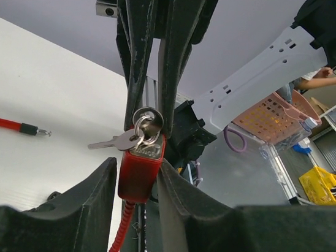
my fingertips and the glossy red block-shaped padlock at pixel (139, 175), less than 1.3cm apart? No.
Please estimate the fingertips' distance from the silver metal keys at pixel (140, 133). 3.2cm.
